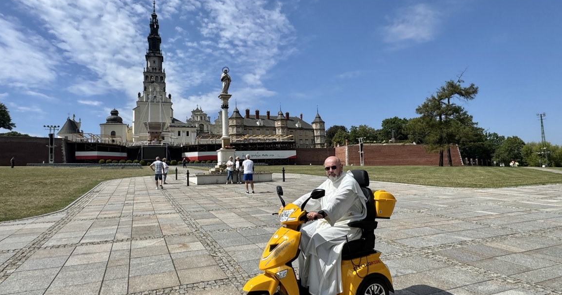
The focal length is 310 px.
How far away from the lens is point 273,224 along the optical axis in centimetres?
724

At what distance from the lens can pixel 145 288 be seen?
12.2ft

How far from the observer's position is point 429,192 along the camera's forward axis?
1308 cm

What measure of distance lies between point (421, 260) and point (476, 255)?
952 millimetres

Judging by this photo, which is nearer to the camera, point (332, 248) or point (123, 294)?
point (332, 248)

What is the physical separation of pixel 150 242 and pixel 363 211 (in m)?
4.54

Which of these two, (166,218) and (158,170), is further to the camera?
(158,170)

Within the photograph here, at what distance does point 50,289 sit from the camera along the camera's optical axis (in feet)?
12.2

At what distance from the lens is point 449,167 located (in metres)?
32.6

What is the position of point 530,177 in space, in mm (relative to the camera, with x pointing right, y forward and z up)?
(16365, 20520, -1987)

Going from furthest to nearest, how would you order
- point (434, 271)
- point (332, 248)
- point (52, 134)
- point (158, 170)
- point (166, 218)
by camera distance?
1. point (52, 134)
2. point (158, 170)
3. point (166, 218)
4. point (434, 271)
5. point (332, 248)

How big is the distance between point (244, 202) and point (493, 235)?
296 inches

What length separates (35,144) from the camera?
4912 cm

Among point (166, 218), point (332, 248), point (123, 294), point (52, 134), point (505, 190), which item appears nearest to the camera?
point (332, 248)

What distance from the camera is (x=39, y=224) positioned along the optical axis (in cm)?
765

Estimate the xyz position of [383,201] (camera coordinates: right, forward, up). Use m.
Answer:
(1.00, 3.04, -0.53)

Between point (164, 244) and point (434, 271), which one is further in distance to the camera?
point (164, 244)

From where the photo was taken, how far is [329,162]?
10.3ft

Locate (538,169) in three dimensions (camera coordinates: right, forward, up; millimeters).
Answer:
(26456, 32175, -2307)

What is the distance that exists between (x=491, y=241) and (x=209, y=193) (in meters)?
11.0

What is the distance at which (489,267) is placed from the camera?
170 inches

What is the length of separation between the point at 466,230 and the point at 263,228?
14.1ft

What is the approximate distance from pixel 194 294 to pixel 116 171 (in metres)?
34.6
